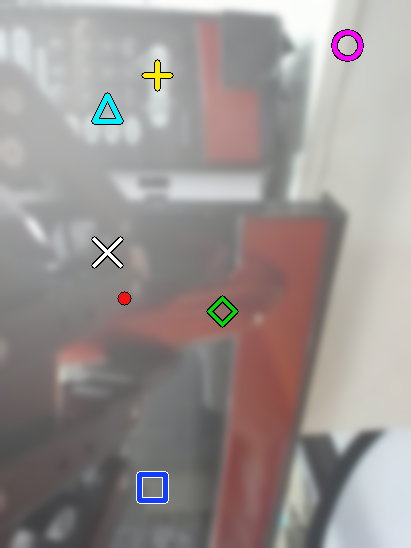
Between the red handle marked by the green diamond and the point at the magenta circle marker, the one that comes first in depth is the red handle marked by the green diamond.
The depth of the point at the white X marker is 4.8 inches.
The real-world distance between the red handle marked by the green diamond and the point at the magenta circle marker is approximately 8.5 inches.
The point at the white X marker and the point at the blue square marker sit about 8.6 inches from each other.
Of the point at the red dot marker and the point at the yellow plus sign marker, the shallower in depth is the point at the red dot marker.
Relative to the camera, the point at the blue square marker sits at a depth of 11.1 inches.
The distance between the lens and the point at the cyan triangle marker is 12.7 inches.
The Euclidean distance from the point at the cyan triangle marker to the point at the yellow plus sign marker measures 1.9 inches.
